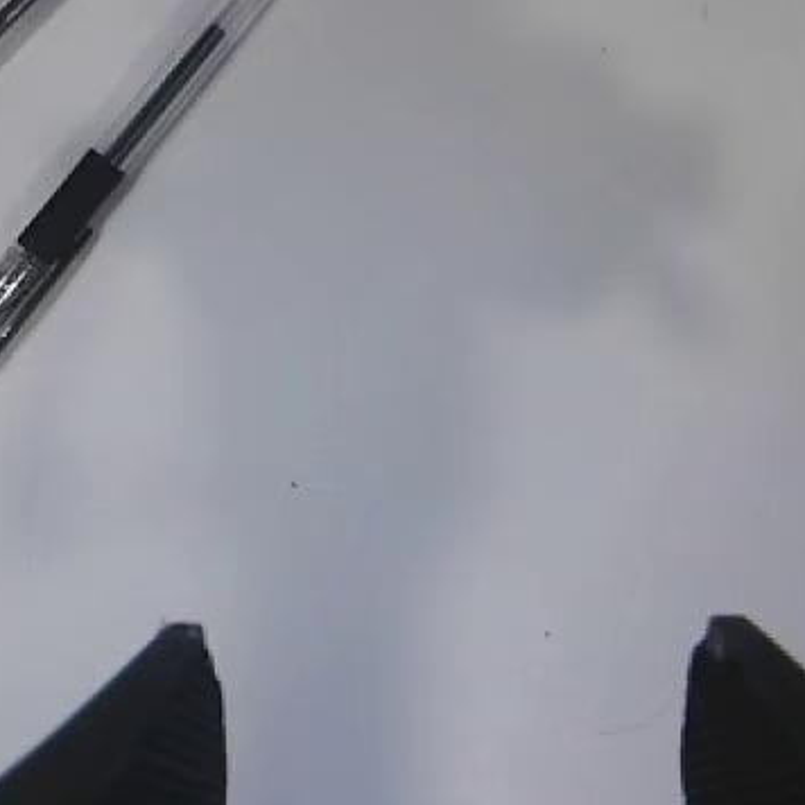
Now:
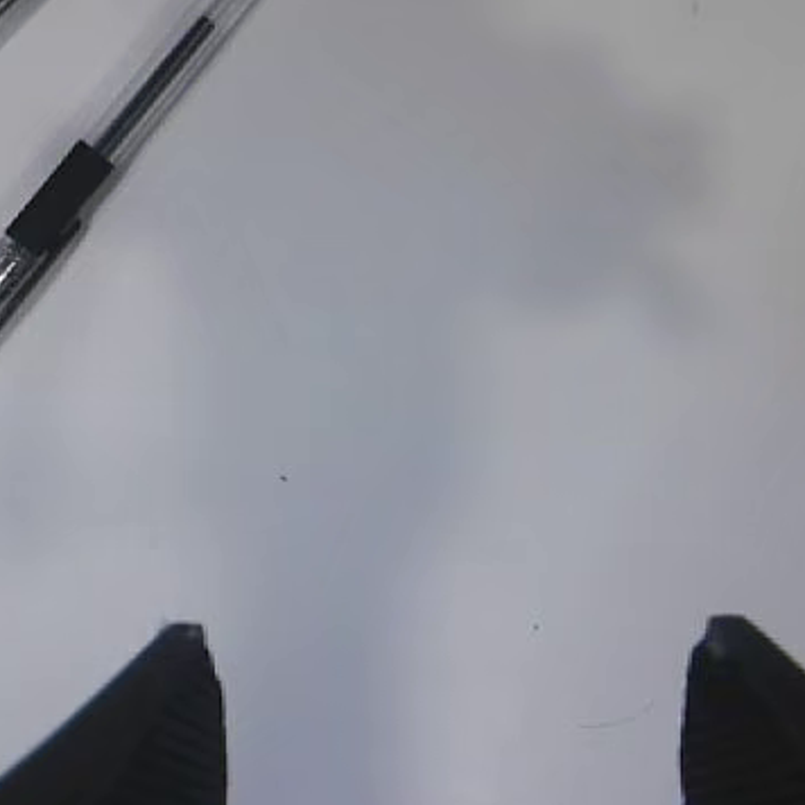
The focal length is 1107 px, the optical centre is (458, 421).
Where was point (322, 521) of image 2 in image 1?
[333, 528]
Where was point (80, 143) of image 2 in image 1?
[91, 152]
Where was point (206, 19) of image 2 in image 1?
[217, 26]
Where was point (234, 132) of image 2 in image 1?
[244, 139]
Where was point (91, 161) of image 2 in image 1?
[102, 170]
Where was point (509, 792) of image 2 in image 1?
[522, 800]
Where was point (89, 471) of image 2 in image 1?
[100, 478]
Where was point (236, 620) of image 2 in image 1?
[239, 624]
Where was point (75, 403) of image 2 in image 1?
[87, 411]
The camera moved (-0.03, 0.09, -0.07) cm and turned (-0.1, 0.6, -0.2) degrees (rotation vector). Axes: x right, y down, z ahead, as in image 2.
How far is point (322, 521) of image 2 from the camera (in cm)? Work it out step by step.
In image 1: (333, 528)
Lens distortion: small
Corrected for the turn = (333, 528) rotated by (0.1, -0.6, 0.2) degrees = (321, 526)
Disparity in y = 526 - 521 = 5 px, too small to triangulate
Estimated depth ~ 28.7 cm
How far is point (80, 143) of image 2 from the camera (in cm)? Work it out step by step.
In image 1: (91, 152)
Lens distortion: small
Corrected for the turn = (91, 152) rotated by (0.1, -0.6, 0.2) degrees = (79, 148)
Disparity in y = 148 - 143 = 5 px, too small to triangulate
Estimated depth ~ 27.6 cm
